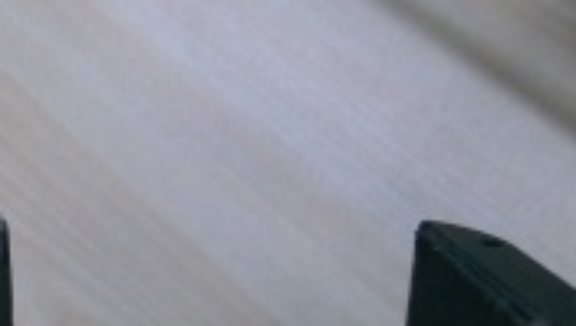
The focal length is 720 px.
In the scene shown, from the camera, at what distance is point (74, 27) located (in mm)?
194

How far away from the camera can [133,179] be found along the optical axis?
18.1cm

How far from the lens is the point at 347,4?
0.185 meters

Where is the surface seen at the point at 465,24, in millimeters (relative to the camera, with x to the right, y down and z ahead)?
(39, -31, 180)

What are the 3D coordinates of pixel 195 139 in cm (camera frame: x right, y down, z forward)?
(-2.4, -0.6, 18.1)

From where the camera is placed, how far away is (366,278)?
0.551ft

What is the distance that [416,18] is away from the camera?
0.596 ft

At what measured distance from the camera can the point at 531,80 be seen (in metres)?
0.174

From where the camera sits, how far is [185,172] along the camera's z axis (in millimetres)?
179

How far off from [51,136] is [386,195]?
8.8 centimetres

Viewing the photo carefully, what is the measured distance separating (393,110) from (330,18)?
0.028 m

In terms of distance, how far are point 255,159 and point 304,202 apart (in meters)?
0.016

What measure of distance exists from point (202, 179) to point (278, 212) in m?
0.021

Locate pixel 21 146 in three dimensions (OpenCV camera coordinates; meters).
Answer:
(-0.073, -0.005, 0.187)

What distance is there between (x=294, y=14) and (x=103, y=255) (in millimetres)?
77

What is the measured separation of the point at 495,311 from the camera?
0.085 m

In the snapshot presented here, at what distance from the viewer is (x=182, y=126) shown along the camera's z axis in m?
0.182

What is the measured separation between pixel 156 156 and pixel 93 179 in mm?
18
